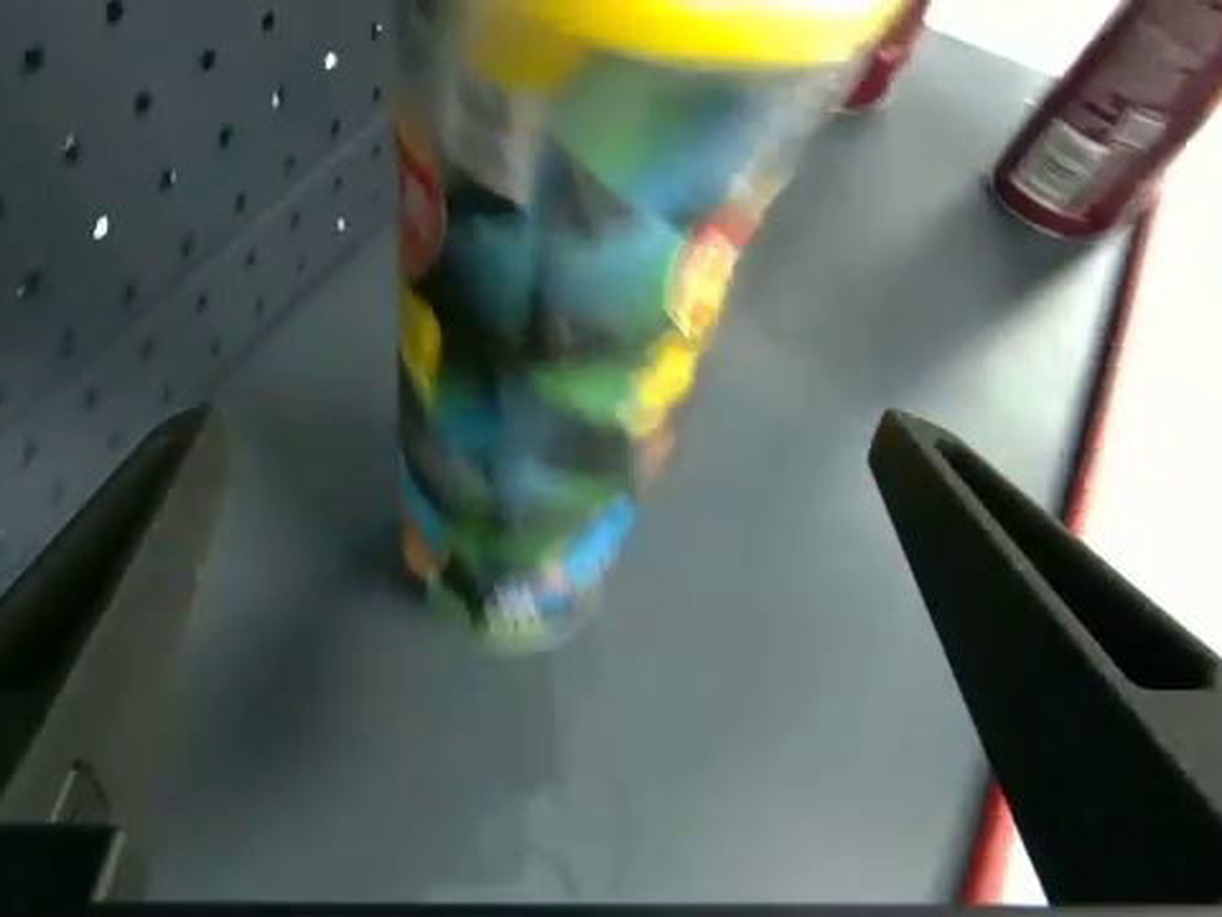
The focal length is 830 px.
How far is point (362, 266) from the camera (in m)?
0.342
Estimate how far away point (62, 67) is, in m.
0.194
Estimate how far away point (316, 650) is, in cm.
25.4
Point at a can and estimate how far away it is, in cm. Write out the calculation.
Pixel: (1174, 49)
Edges: (1087, 47), (1193, 134)
Size in pixels = sqrt((1193 - 1087)^2 + (134 - 47)^2) = 137 px
Physical size: about 5.5 cm
Distance = focal length * physical size / size in pixels = 830 * 5.5 / 137 = 33.3 cm
